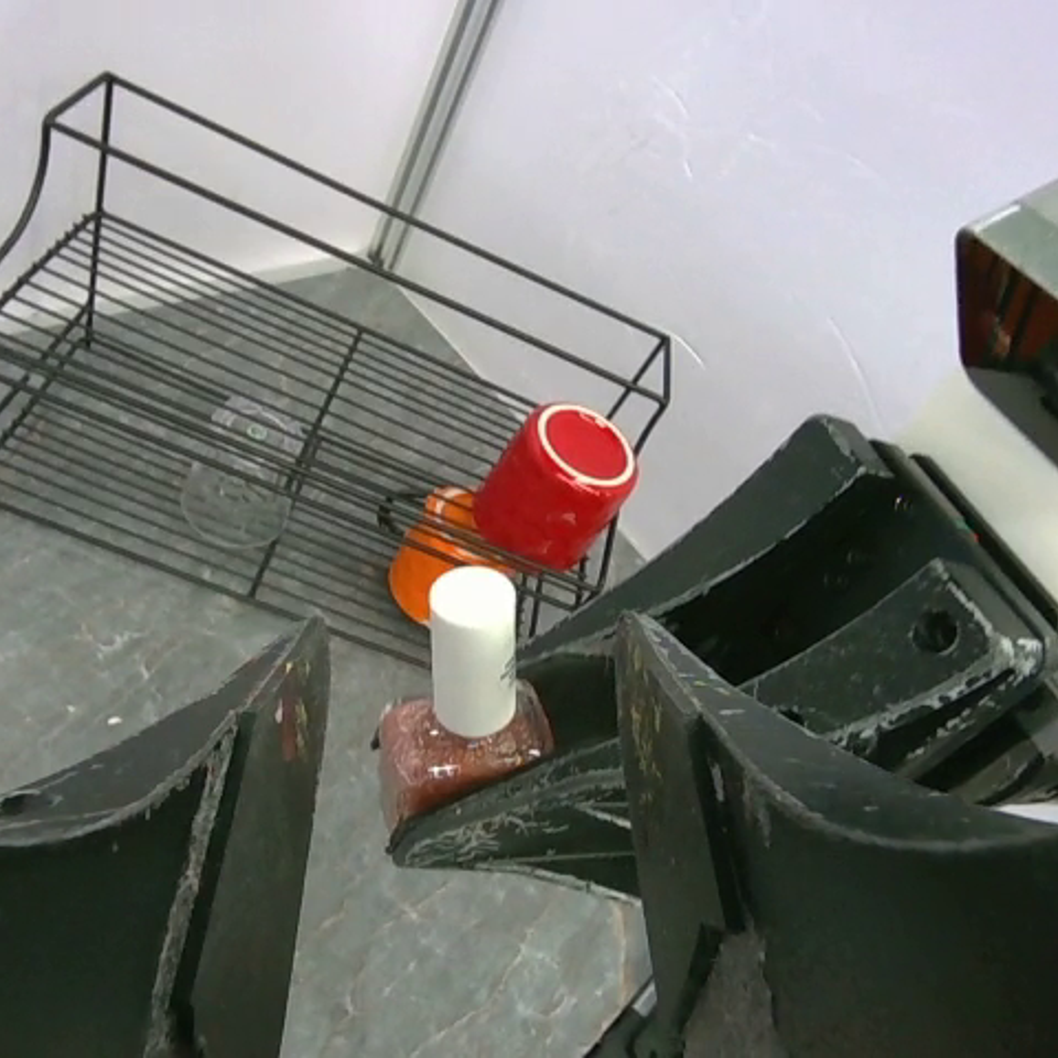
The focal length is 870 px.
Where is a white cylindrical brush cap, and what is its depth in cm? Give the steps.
Position in the image: (474, 596)
Endpoints: (433, 652), (514, 652)
Span in the image = 514 − 433 = 81 px
Real span ≈ 1.5 cm
Distance from the camera = focal length × real span / span in the image = 870 × 1.5 / 81 = 16.1 cm
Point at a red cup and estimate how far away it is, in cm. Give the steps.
Position in the image: (556, 486)
Endpoints: (511, 552), (605, 419)
Span in the image = √((605 − 511)² + (552 − 419)²) = 163 px
Real span ≈ 10.9 cm
Distance from the camera = focal length × real span / span in the image = 870 × 10.9 / 163 = 58.2 cm
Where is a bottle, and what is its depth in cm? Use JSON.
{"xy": [455, 739], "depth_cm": 17.1}
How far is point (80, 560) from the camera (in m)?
0.62
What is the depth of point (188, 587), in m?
0.64
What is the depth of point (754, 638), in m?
0.20
